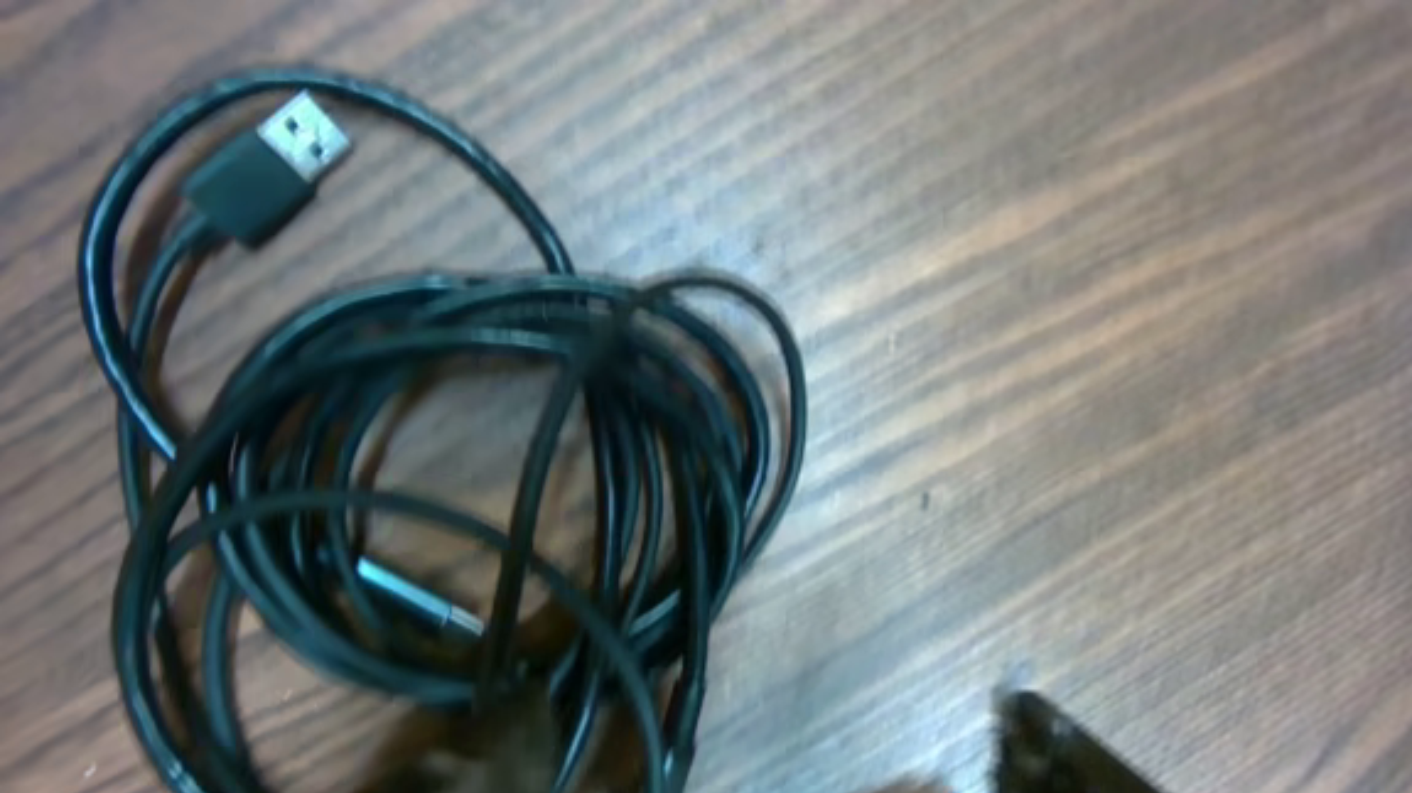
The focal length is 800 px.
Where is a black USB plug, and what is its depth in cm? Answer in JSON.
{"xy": [249, 187], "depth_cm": 15.8}
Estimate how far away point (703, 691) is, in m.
0.171
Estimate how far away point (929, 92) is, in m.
0.187
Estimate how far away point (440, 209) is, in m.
0.169
